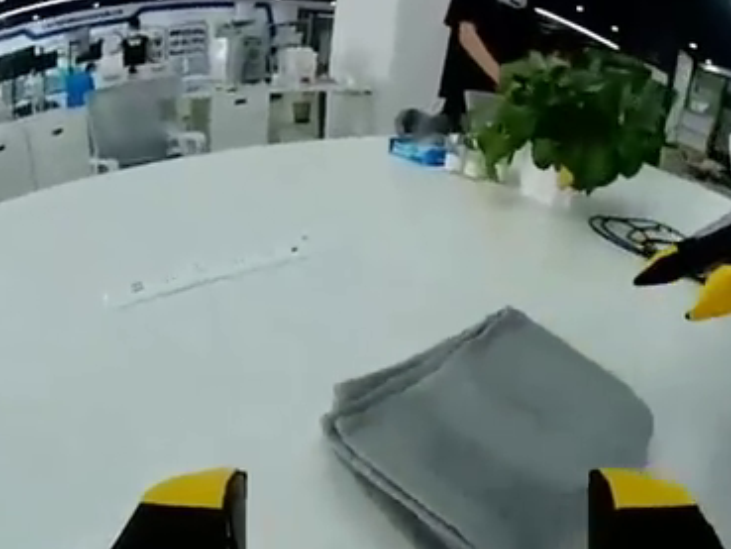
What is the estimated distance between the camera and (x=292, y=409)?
0.299m

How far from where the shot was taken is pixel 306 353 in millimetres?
355

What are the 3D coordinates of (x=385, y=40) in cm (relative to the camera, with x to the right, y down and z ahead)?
(9.3, -184.1, 296.4)

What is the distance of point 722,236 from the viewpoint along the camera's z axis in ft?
0.771

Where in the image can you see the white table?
(56, 377)

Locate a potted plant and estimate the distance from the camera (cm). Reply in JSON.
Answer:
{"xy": [579, 115], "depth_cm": 62.4}

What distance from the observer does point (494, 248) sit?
56.4 centimetres

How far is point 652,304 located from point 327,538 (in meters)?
0.481

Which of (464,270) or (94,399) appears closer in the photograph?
(94,399)

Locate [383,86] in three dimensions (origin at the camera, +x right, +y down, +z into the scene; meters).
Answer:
(0.098, -1.473, 3.078)

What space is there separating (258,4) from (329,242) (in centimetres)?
653.3

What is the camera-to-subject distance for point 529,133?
0.676 m

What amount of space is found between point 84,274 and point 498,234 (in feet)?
1.917

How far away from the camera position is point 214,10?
5.187m

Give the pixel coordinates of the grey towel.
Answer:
(492,437)

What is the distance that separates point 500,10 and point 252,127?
1.734 metres

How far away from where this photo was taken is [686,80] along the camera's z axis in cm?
395.7

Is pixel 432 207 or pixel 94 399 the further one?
pixel 432 207

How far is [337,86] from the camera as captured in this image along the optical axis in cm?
292.4

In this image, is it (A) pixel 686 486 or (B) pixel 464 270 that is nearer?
(A) pixel 686 486
